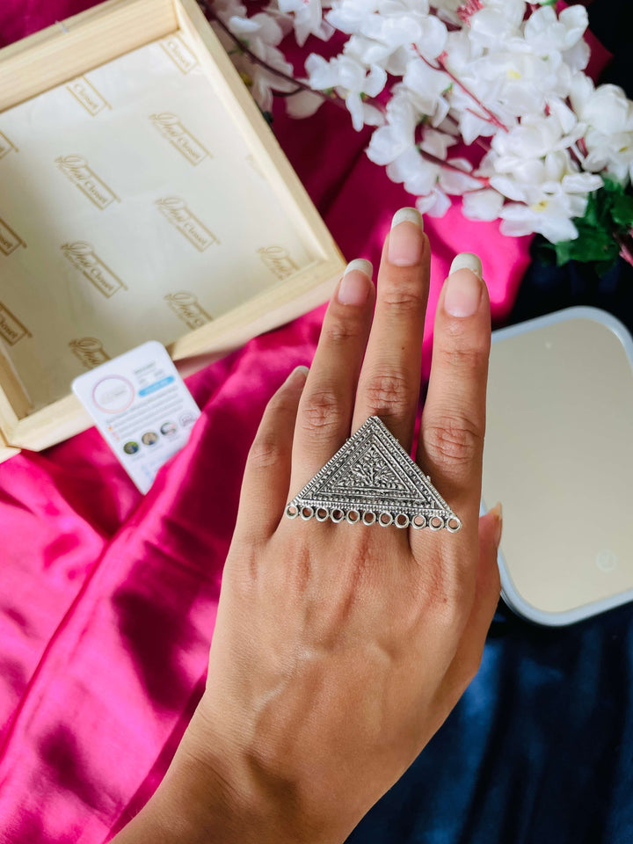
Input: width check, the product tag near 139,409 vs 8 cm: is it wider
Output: no
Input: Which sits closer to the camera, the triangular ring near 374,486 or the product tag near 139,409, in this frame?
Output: The triangular ring is closest.
